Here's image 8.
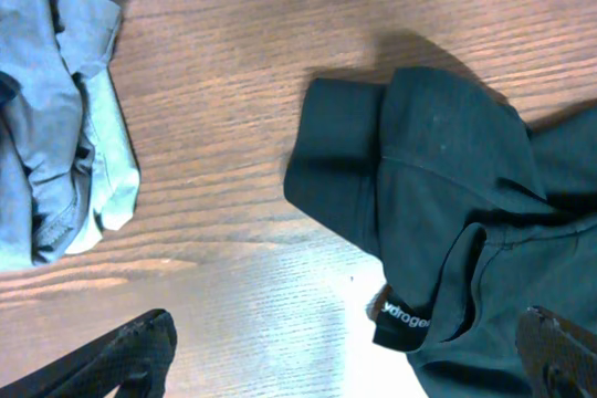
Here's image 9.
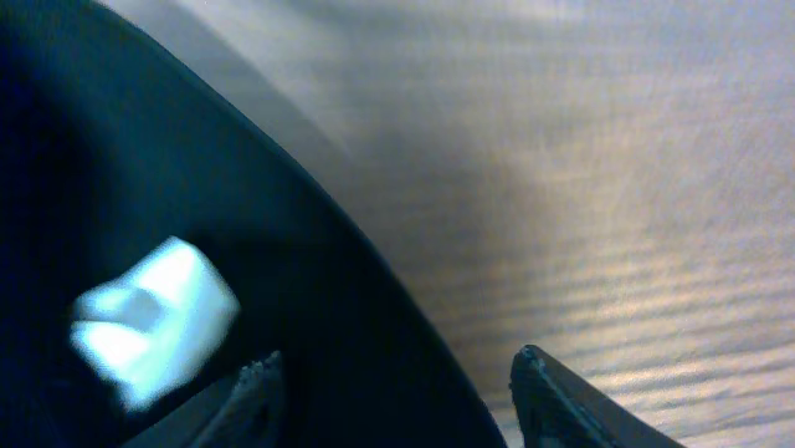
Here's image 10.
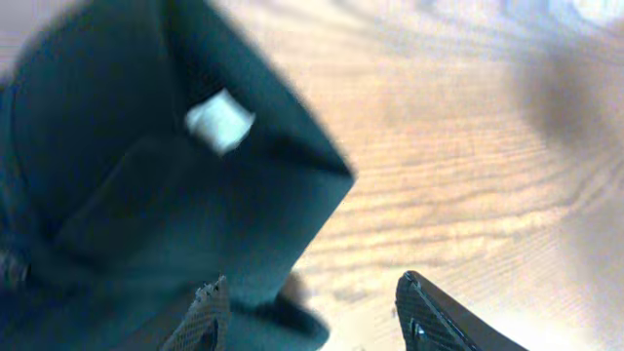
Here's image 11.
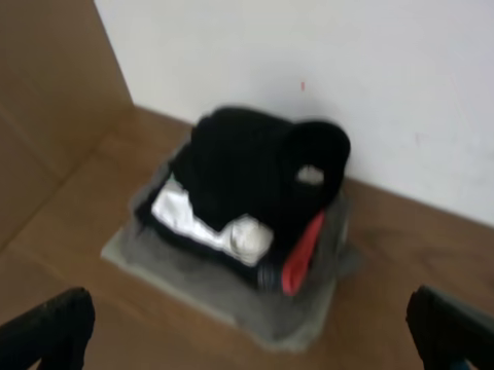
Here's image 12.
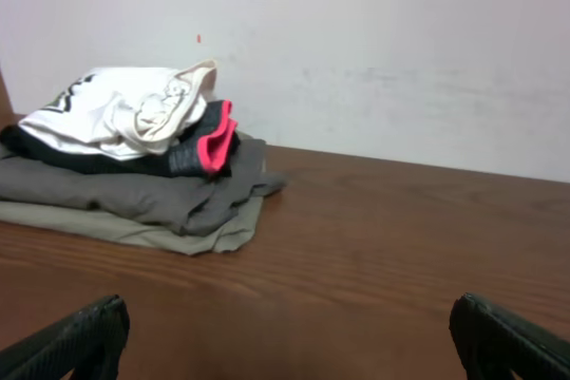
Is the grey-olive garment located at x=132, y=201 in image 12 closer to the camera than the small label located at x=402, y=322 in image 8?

no

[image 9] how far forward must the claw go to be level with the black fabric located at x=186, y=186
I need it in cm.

5.0 centimetres

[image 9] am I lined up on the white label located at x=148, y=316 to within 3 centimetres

no

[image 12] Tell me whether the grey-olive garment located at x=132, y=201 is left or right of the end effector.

left

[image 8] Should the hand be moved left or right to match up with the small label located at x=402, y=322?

right

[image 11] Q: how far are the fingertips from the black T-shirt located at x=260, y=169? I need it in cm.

35.2 centimetres

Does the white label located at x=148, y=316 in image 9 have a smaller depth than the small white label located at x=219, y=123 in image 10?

yes

